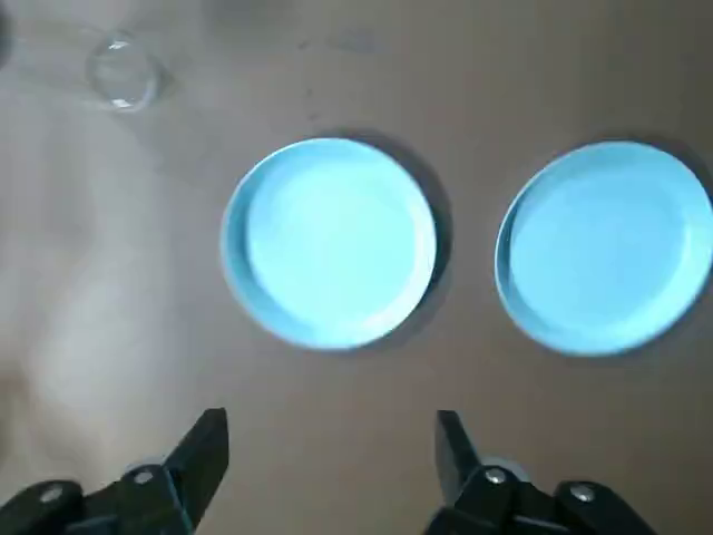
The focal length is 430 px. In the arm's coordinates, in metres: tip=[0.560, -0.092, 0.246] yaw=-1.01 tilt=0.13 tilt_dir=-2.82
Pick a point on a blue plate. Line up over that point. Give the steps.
Blue plate: pixel (328, 233)
Going straight down, the gripper lands at: (357, 264)
Error right in the picture ~ -0.026 m
Error up in the picture ~ 0.030 m
Picture right, in the arm's axes = (cos(yaw), sin(yaw)) = (cos(-1.01), sin(-1.01)) = (0.532, -0.847)
Picture up, in the arm's axes = (-sin(yaw), cos(yaw)) = (0.847, 0.532)
Move = error right * picture right + error up * picture up = -0.026 * (0.532, -0.847) + 0.030 * (0.847, 0.532) = (0.012, 0.038) m
Target = tip + move = (0.560, -0.092) + (0.012, 0.038) = (0.572, -0.054) m
Distance to move = sqrt(0.012**2 + 0.038**2) = 0.040 m
Already lined up (within 0.02 m)? 0.040 >= 0.02, so no
